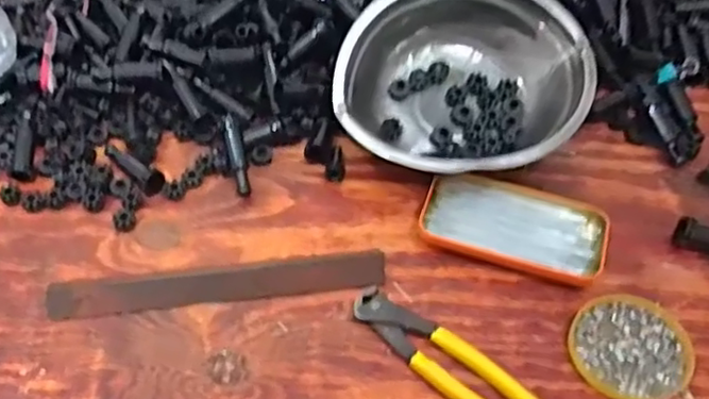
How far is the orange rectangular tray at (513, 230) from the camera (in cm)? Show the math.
Opposite edges: (424, 202), (605, 255)
True size ≈ 15.7 cm
Size in the image = √((605 − 424)² + (255 − 202)²) = 189 px
Focal length ≈ 660 px
Distance = focal length × true size ÷ size in the image = 660 × 15.7 ÷ 189 = 54.8 cm
